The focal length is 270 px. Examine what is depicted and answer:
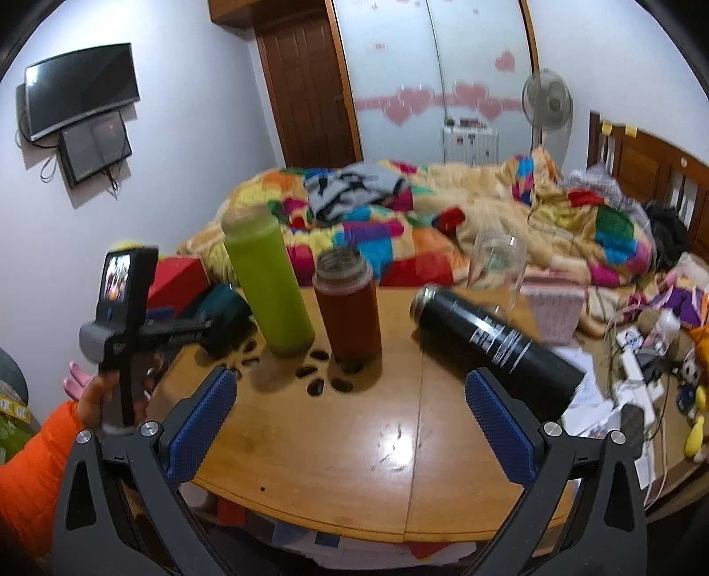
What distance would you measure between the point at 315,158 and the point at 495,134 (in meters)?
1.858

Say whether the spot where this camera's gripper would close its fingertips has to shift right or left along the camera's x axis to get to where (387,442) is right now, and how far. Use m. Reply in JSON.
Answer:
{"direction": "right", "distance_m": 0.035}

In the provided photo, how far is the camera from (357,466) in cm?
20.9

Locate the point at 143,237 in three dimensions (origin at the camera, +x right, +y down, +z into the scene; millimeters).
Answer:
(-1124, -308, 1172)

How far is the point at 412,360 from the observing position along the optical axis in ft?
0.978

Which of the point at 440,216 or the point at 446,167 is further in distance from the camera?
the point at 446,167

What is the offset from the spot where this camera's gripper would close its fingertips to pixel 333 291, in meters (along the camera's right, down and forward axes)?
(-0.015, -0.038, 0.114)

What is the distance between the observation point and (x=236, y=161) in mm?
2005

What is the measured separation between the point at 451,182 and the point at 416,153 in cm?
119.5

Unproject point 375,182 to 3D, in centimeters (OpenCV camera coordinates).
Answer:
(8.3, -35.2, 81.4)

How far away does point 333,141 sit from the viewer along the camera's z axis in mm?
2453

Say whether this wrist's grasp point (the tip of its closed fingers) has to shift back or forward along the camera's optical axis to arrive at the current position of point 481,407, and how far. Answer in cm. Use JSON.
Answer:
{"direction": "back", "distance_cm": 3.4}

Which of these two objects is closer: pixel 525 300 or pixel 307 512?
pixel 307 512

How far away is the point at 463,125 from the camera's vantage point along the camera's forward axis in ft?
4.588

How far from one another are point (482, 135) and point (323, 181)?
1181 millimetres

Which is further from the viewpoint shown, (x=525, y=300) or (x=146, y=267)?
(x=525, y=300)

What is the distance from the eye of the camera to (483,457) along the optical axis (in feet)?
0.632

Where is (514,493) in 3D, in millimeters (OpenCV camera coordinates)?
(144, 173, 156)

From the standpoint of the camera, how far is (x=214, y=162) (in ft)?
5.652

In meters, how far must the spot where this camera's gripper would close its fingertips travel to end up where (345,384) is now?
0.168

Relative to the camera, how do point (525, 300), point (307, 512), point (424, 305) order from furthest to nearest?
point (525, 300) > point (424, 305) > point (307, 512)

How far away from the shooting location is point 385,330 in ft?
1.122

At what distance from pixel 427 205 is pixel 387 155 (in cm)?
149.7

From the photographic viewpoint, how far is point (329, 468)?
211 millimetres

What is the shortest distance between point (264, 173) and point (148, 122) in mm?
931

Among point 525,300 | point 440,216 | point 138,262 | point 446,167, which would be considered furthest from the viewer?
point 446,167

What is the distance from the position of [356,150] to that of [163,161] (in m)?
1.434
